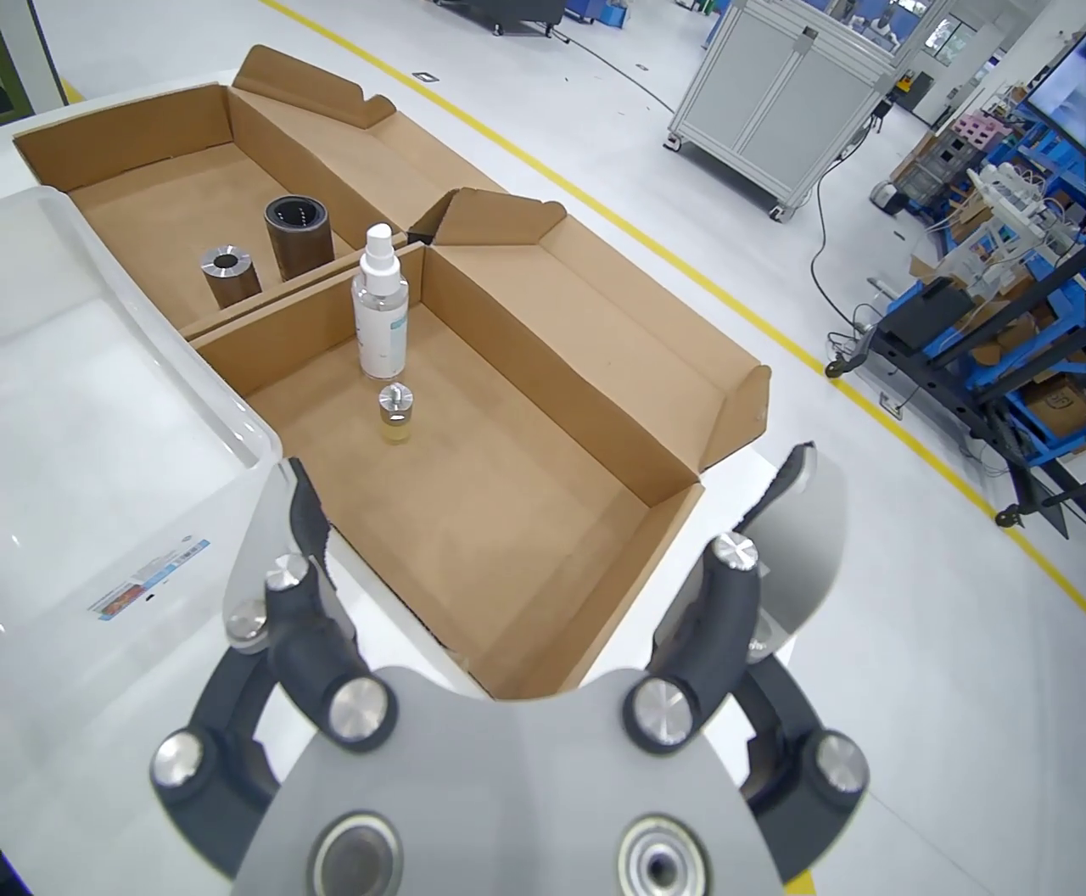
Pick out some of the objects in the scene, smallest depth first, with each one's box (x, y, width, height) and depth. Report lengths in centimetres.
- clear spray bottle: [352, 223, 56, 157]; 28.6 cm
- silver metal cylinder: [378, 382, 36, 44]; 30.6 cm
- dark metal cylinder: [200, 244, 61, 64]; 32.1 cm
- dark metal cylinder: [265, 195, 69, 87]; 33.5 cm
- open cardboard box: [193, 190, 577, 508]; 37.7 cm
- open cardboard box: [14, 46, 487, 293]; 41.3 cm
- gray metal cabinet: [665, 0, 258, 220]; 210.9 cm

